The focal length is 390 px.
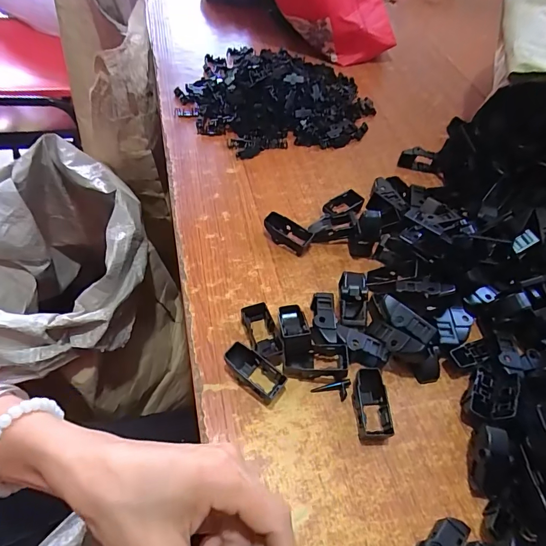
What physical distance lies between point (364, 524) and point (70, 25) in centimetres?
91.4

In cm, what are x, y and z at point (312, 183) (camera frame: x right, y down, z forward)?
(4.6, -10.5, 45.7)

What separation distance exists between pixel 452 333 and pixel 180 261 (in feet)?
0.83

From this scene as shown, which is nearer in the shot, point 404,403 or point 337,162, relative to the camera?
point 404,403

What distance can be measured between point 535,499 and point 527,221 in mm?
274

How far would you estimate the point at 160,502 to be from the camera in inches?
7.26

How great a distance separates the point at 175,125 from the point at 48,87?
0.53 metres

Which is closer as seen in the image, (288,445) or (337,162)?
(288,445)

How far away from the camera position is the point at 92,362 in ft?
1.71

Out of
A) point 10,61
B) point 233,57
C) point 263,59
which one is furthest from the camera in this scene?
point 10,61

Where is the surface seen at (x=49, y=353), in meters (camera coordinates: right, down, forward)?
(-0.270, 0.098, 0.471)

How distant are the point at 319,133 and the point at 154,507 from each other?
44.0cm

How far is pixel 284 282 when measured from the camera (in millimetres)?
373

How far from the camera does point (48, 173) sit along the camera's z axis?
621 millimetres

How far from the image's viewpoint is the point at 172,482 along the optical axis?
188 millimetres

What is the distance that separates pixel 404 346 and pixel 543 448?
0.11 meters

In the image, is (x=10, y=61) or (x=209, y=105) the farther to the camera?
(x=10, y=61)

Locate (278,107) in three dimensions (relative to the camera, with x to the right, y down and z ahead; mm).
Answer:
(7, -211, 498)

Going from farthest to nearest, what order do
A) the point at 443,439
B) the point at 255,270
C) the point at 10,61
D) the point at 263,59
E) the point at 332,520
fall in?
the point at 10,61, the point at 263,59, the point at 255,270, the point at 443,439, the point at 332,520

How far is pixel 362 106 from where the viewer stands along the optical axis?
1.799 ft

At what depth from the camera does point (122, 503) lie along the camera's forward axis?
0.18 meters

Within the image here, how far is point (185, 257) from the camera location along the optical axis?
37.6cm

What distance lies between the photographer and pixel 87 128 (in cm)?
83.0
